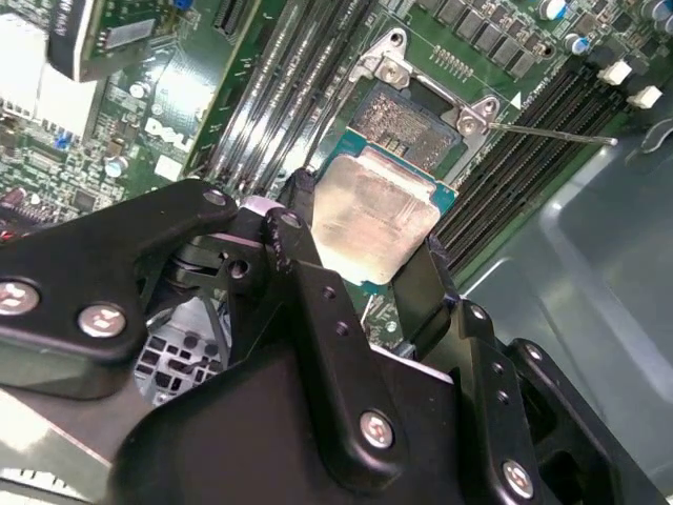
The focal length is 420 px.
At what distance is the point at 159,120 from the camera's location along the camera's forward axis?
8.22 inches

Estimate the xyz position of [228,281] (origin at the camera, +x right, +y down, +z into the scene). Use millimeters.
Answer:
(-27, 8, 105)

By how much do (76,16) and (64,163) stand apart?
0.412 ft

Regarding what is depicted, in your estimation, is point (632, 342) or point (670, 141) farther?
point (670, 141)

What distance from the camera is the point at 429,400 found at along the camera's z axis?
0.084m

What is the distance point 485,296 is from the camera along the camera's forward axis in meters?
0.244

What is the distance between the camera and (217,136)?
0.661 ft

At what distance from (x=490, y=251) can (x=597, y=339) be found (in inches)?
3.44

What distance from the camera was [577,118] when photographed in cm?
20.0

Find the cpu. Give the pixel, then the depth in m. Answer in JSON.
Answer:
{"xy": [381, 205], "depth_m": 0.140}

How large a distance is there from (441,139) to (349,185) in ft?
0.307

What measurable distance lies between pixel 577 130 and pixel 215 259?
192 millimetres

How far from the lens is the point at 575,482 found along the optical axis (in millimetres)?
87

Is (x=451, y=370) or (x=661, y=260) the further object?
(x=661, y=260)

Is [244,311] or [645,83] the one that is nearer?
[244,311]

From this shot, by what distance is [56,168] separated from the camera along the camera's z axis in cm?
22.5

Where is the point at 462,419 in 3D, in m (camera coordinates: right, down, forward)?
(0.025, 0.033, 0.081)

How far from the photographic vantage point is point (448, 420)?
0.266ft
